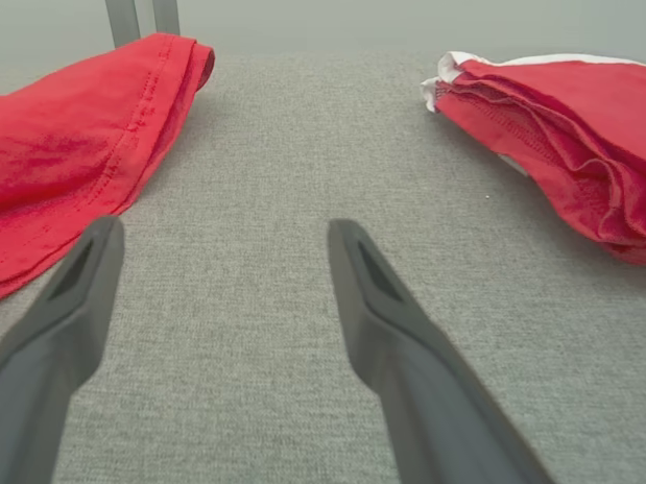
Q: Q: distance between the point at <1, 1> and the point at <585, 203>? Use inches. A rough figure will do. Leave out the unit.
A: 28
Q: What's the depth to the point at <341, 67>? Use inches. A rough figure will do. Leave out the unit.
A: 15
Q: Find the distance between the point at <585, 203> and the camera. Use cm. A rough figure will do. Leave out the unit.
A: 23
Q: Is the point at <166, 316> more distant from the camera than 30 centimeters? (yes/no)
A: no
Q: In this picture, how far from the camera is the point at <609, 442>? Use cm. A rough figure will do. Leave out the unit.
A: 18
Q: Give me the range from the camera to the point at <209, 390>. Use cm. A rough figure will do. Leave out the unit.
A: 18
